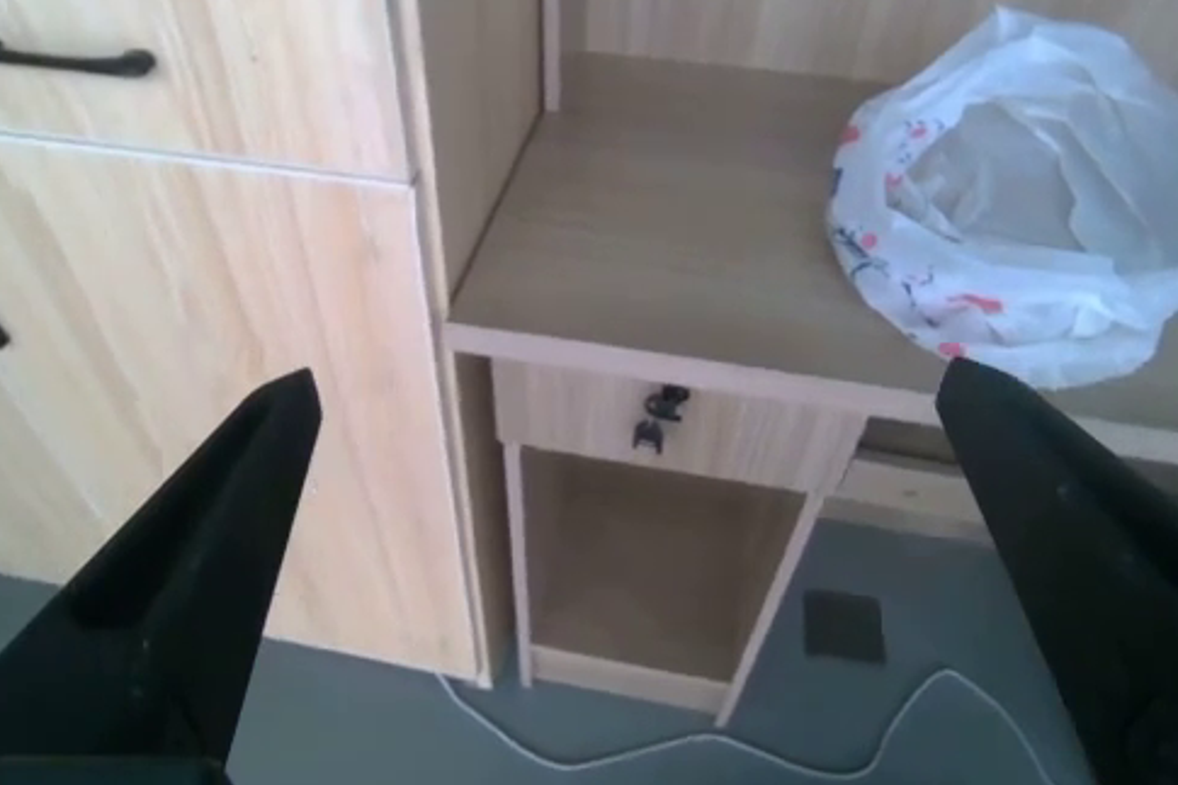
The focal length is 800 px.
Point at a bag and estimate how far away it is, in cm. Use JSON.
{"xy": [1038, 193], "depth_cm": 68.3}
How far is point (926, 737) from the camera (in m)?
1.059
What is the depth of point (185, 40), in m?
0.467
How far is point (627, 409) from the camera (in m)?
0.626
